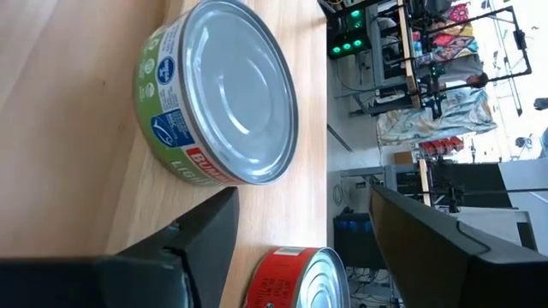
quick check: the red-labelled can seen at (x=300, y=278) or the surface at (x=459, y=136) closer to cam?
the red-labelled can seen at (x=300, y=278)

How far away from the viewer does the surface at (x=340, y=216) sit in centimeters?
around 281 cm

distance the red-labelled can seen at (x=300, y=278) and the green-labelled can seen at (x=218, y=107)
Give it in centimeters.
around 10 cm

